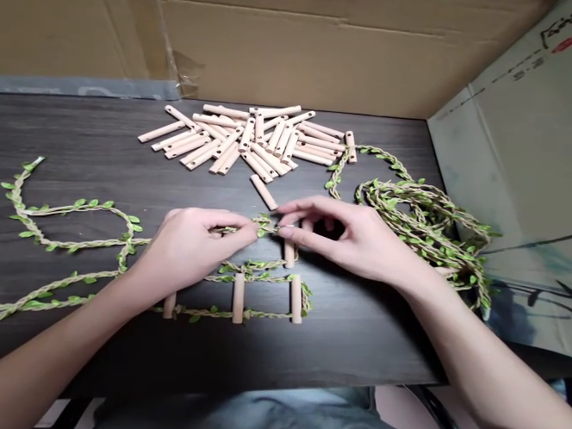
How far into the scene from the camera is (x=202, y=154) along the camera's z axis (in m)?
0.315

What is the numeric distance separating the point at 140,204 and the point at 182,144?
107mm

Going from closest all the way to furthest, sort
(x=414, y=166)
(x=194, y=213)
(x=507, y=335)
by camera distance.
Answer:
(x=194, y=213) < (x=507, y=335) < (x=414, y=166)

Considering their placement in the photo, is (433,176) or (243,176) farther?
(433,176)

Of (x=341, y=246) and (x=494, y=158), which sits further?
(x=494, y=158)

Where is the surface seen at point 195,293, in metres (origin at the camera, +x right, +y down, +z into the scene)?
(-0.093, 0.107, 0.275)

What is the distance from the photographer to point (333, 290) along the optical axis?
308mm

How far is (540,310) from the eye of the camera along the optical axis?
0.917ft

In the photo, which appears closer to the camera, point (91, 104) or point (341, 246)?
point (341, 246)

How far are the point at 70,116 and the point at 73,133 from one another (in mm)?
32

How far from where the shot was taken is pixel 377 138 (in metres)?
0.387

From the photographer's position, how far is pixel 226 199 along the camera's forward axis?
1.037 feet

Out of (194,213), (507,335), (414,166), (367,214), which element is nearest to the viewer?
(194,213)

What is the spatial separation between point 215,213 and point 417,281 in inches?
7.39

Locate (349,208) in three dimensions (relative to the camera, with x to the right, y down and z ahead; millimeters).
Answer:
(56, -7, 254)

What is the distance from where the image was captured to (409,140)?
0.398 metres

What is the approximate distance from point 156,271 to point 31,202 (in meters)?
0.201

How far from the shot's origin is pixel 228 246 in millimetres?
235

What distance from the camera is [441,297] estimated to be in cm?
24.6

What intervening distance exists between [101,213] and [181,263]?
0.470 feet

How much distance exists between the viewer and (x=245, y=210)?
0.319 metres

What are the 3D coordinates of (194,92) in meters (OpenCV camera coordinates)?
(-0.118, -0.207, 0.336)

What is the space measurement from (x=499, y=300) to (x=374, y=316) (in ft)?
0.423
